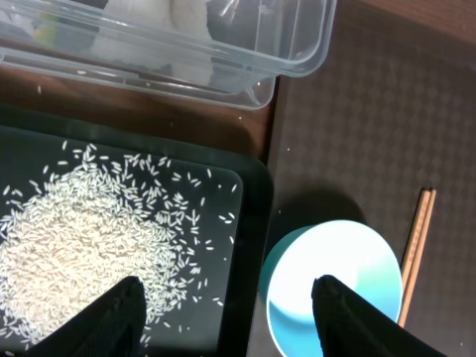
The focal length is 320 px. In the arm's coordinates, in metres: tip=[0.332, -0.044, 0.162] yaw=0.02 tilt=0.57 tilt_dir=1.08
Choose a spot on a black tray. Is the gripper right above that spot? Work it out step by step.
Black tray: at (0, 153)
Spot straight below the gripper: (162, 228)
Error right in the picture ≈ -0.113 m
Error up in the picture ≈ 0.055 m
Picture right, in the arm's axes = (cos(yaw), sin(yaw)) = (cos(0.02), sin(0.02)) = (1.000, 0.020)
Picture up, in the arm's axes = (-sin(yaw), cos(yaw)) = (-0.020, 1.000)
Move = error right × picture right + error up × picture up = -0.113 × (1.000, 0.020) + 0.055 × (-0.020, 1.000) = (-0.114, 0.053) m
Goal = tip + move = (0.332, -0.044) + (-0.114, 0.053) = (0.218, 0.009) m
Length of the move = √((-0.114)² + 0.053²) = 0.126 m
Lined up (within 0.02 m)? 0.126 ≥ 0.02, so no
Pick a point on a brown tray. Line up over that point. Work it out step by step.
Brown tray: at (404, 120)
Spot straight below the gripper: (162, 228)
Error right in the picture ≈ 0.238 m
Error up in the picture ≈ 0.101 m
Picture right, in the arm's axes = (cos(yaw), sin(yaw)) = (cos(0.02), sin(0.02)) = (1.000, 0.020)
Picture up, in the arm's axes = (-sin(yaw), cos(yaw)) = (-0.020, 1.000)
Move = error right × picture right + error up × picture up = 0.238 × (1.000, 0.020) + 0.101 × (-0.020, 1.000) = (0.236, 0.106) m
Goal = tip + move = (0.332, -0.044) + (0.236, 0.106) = (0.568, 0.062) m
Length of the move = √(0.236² + 0.106²) = 0.259 m
Lined up to begin with (within 0.02 m)? 0.259 ≥ 0.02, so no
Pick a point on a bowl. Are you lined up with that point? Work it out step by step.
Bowl: at (337, 248)
Spot straight below the gripper: (162, 228)
Error right in the picture ≈ 0.149 m
Error up in the picture ≈ -0.020 m
Picture right, in the arm's axes = (cos(yaw), sin(yaw)) = (cos(0.02), sin(0.02)) = (1.000, 0.020)
Picture up, in the arm's axes = (-sin(yaw), cos(yaw)) = (-0.020, 1.000)
Move = error right × picture right + error up × picture up = 0.149 × (1.000, 0.020) + (-0.020) × (-0.020, 1.000) = (0.149, -0.017) m
Goal = tip + move = (0.332, -0.044) + (0.149, -0.017) = (0.481, -0.061) m
Length of the move = √(0.149² + (-0.017)²) = 0.150 m
Lined up (within 0.02 m)? 0.150 ≥ 0.02, so no
